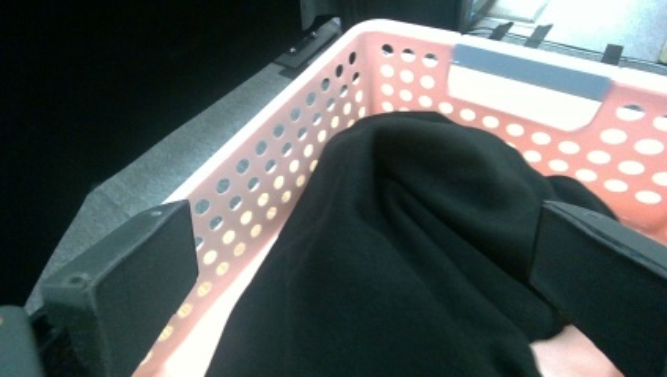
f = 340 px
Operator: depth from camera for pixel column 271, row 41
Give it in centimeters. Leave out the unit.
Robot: 109.4
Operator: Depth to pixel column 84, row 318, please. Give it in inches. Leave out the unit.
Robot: 2.1
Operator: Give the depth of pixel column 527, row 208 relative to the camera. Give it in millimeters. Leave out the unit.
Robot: 153
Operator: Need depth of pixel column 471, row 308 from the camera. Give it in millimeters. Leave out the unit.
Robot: 135
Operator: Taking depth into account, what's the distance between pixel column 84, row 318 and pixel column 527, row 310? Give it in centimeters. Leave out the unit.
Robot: 15.5
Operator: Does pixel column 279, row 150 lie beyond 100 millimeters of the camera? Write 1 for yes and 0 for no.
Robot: 1
